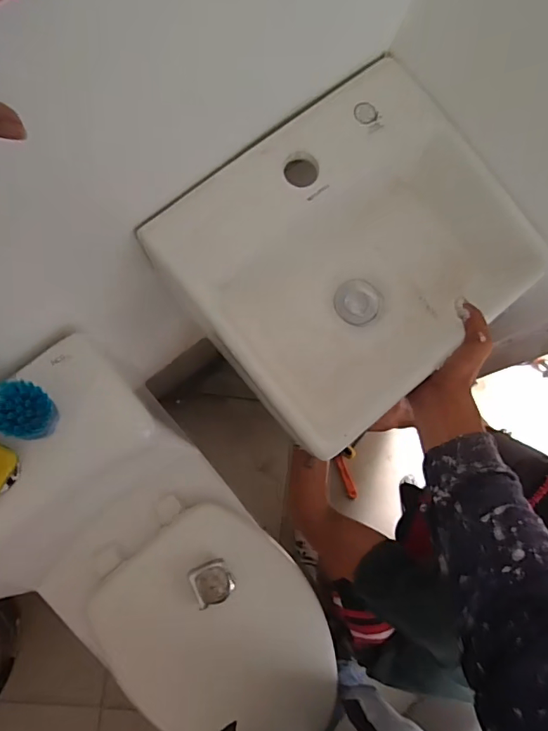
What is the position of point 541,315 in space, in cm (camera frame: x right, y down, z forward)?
(34.2, -6.2, 64.5)

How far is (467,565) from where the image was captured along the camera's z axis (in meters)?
0.392

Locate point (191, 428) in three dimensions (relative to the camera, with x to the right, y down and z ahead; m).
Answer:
(-0.216, 0.167, 1.248)

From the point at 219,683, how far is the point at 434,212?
76.7 centimetres

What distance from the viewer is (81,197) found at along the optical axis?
540 mm

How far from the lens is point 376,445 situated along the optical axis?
1.276 meters

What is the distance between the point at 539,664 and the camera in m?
0.294

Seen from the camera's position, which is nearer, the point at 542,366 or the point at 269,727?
the point at 269,727

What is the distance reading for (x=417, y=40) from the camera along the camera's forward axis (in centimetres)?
67.1

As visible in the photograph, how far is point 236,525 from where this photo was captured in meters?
0.822

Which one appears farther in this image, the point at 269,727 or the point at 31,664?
the point at 31,664

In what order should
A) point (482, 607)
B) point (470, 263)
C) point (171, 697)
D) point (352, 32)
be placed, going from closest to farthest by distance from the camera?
point (482, 607) → point (352, 32) → point (470, 263) → point (171, 697)

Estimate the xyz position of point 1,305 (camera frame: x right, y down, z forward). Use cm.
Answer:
(-29.1, -6.2, 51.9)

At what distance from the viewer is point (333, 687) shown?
0.798 meters

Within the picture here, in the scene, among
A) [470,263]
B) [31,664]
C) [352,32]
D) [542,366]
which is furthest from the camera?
[542,366]

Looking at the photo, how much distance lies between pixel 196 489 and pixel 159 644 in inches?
10.22

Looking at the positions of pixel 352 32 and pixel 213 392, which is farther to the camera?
pixel 213 392

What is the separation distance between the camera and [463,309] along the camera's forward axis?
0.519m

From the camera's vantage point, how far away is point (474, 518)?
1.329 ft

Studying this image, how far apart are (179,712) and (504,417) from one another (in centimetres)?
114.5

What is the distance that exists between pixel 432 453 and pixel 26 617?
107.8cm

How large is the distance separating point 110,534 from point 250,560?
0.241m

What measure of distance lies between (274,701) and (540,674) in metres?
0.638
